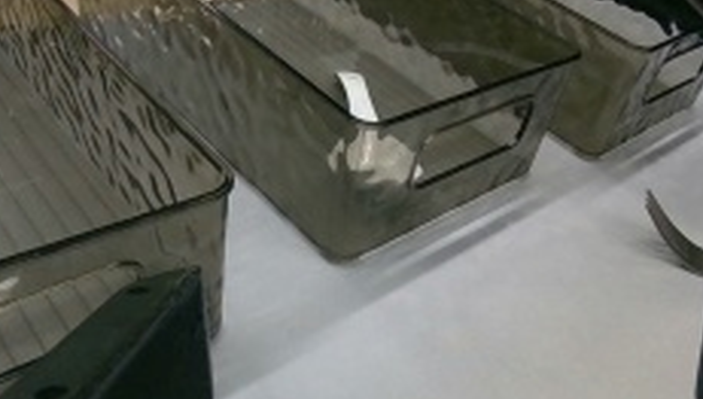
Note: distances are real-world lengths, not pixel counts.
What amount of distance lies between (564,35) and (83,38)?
0.256 meters

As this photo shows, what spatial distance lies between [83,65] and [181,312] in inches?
9.11

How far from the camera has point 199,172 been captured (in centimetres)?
23.4

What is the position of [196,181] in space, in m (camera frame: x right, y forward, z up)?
(-0.054, 0.239, 0.006)

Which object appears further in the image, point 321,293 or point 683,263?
point 683,263

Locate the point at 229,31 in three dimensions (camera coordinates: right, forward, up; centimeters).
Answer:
(-5.2, 29.9, 7.2)

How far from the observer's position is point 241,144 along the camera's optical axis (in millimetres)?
326

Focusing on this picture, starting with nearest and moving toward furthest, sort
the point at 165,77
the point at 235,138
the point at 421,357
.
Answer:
1. the point at 421,357
2. the point at 235,138
3. the point at 165,77

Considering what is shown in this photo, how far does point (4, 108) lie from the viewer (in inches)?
13.74

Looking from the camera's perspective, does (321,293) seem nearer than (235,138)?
Yes

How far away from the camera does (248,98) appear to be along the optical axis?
0.306 m

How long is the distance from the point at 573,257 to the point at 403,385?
0.420ft

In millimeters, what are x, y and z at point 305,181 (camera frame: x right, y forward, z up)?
(-19, 293, 8)

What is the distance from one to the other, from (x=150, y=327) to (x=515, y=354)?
0.223 metres

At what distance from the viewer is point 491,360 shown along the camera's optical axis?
27.0 cm

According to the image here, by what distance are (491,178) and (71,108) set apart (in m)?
0.208

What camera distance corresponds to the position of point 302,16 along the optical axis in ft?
1.594

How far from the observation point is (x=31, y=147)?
1.078 feet

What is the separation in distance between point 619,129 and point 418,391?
23.3 cm

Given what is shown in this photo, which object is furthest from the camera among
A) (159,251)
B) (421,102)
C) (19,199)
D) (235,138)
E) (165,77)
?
(421,102)

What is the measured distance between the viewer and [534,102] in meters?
0.326

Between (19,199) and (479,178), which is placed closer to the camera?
(19,199)

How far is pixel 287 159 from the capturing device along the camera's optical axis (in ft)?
0.981
